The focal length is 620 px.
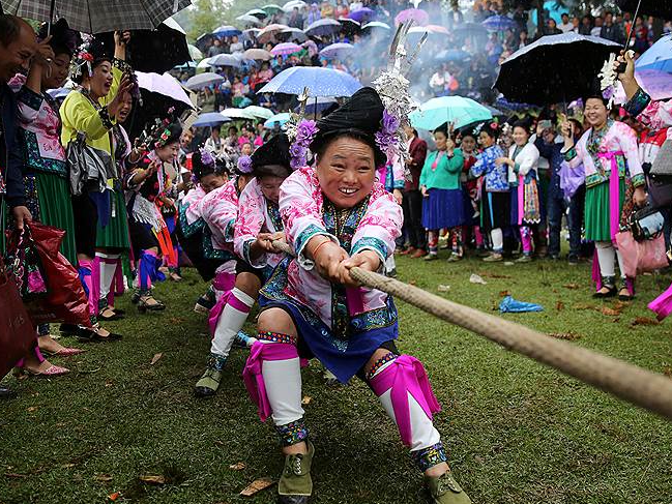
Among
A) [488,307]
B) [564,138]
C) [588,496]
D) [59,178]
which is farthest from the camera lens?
[564,138]

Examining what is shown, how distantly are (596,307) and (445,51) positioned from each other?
14838 millimetres

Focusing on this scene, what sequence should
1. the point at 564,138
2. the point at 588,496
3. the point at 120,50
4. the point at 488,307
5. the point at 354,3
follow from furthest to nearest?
the point at 354,3 > the point at 564,138 > the point at 488,307 > the point at 120,50 > the point at 588,496

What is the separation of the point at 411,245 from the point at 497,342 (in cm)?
983

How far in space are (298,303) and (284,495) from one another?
776 millimetres

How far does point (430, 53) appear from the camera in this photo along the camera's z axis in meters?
19.4

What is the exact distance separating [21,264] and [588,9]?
17.0 metres

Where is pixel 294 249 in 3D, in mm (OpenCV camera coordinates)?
(-177, -9, 2644)

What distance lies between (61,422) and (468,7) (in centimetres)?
2264

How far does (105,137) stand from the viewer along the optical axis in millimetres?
4821

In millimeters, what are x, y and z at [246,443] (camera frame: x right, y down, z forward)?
(-431, 929, 2991)

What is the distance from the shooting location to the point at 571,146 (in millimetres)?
7750

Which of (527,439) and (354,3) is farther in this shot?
(354,3)

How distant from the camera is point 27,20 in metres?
3.63

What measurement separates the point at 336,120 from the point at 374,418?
61.2 inches

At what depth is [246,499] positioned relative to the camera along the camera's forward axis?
245 centimetres

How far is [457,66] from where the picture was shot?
18.4 metres

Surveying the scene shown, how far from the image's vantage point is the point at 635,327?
5071 millimetres

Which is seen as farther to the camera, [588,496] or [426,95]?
[426,95]

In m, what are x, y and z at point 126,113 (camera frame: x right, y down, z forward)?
(-1.76, -1.17, 5.23)

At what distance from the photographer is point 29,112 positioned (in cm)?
386

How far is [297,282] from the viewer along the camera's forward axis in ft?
8.87

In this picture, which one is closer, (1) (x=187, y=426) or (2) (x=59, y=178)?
(1) (x=187, y=426)
